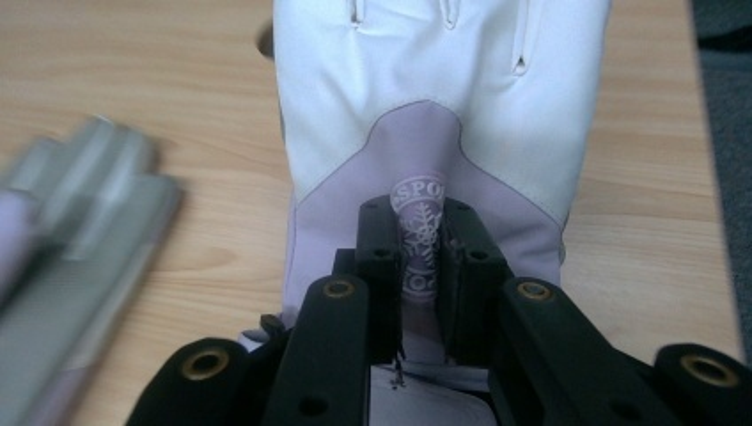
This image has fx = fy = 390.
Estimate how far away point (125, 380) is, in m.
0.182
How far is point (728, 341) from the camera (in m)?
0.152
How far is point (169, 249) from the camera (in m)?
0.210
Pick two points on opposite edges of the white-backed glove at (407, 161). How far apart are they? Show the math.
Real size ≈ 10.2 cm
Opposite edges: (289, 161), (580, 161)
Size in the image = 580 - 289 = 291 px
